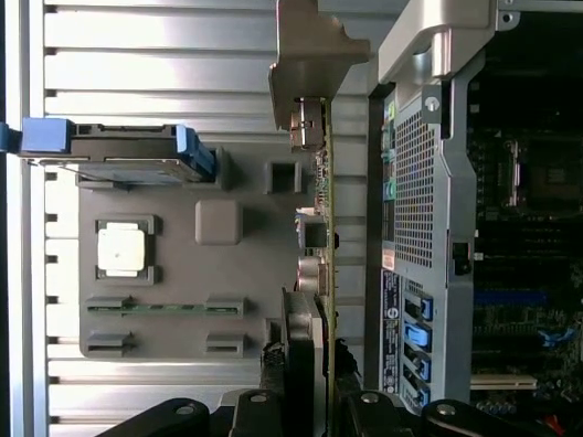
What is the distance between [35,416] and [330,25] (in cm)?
46.7

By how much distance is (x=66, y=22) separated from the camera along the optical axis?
0.420 m

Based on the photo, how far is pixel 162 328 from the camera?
16.26 inches

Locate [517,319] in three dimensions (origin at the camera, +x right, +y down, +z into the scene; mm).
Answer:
(217, 97, 415)

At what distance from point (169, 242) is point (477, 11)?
310mm

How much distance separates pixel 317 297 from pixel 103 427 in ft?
1.229

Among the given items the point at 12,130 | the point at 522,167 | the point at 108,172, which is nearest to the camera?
the point at 12,130

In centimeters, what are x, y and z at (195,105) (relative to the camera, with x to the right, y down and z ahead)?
(-9.2, -10.9, 42.2)

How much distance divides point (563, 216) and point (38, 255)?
50.7 centimetres

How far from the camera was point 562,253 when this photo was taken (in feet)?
1.361

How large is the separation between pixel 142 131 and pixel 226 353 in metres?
0.222

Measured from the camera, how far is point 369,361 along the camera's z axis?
41.3 centimetres

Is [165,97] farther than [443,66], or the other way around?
[165,97]

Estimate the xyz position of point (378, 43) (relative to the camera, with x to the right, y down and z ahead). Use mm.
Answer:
(84, -169, 426)

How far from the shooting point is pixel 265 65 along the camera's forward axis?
0.424m

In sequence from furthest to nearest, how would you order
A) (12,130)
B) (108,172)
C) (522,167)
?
1. (522,167)
2. (108,172)
3. (12,130)

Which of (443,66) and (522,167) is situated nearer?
(443,66)

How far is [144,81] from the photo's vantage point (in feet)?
1.380

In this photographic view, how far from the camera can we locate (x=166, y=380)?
16.45 inches

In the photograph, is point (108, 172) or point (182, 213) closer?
point (108, 172)

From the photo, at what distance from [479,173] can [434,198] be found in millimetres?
158

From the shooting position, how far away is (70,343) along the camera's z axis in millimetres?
416

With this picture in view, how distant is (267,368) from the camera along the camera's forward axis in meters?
0.135
